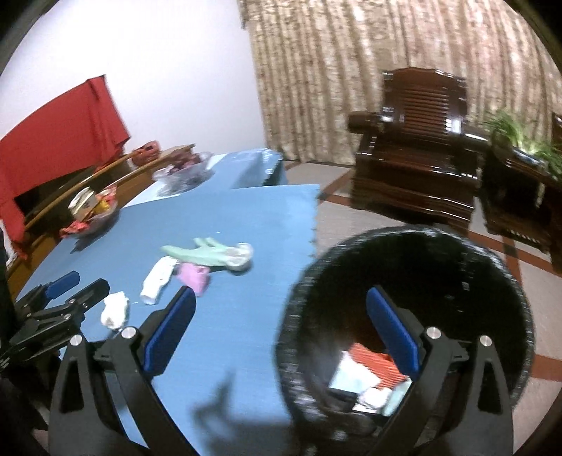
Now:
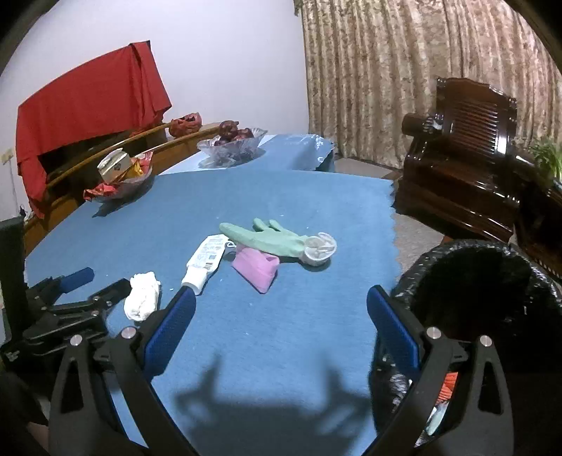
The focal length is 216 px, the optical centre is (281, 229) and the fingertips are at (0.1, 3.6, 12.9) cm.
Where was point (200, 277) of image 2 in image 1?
[154, 290]
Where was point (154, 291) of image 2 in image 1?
[124, 306]
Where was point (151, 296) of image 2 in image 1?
[120, 308]
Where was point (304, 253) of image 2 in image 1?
[226, 261]
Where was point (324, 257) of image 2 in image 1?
[240, 263]
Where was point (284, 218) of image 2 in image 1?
[221, 234]
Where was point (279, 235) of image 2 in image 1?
[208, 250]
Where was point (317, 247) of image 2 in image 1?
[235, 255]
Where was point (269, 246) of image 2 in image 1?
[199, 259]
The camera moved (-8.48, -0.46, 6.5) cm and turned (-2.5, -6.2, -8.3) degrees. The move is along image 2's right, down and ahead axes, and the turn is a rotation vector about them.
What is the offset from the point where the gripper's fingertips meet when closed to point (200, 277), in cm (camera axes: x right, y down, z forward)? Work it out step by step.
Same point in image 1: (154, 290)
Lens distortion: too large to triangulate
Depth ≈ 25.9 cm
Right of the camera ≈ -10.5 cm
Down from the camera ≈ 6.1 cm
From the fingertips = (right, down, depth) - fingertips = (-10.5, 6.1, 25.9) - (0.1, 3.6, 12.9) = (-10.6, 2.5, 13.0) cm
Would closing now pinch that exact spot? no
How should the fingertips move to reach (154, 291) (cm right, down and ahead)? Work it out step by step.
Same point in image 1: (124, 306)
Lens distortion: too large to triangulate
Depth ≈ 23.7 cm
Right of the camera ≈ -16.6 cm
Down from the camera ≈ 8.1 cm
From the fingertips = (right, down, depth) - fingertips = (-16.6, 8.1, 23.7) - (0.1, 3.6, 12.9) = (-16.7, 4.5, 10.8) cm
Would closing now pinch that exact spot? no
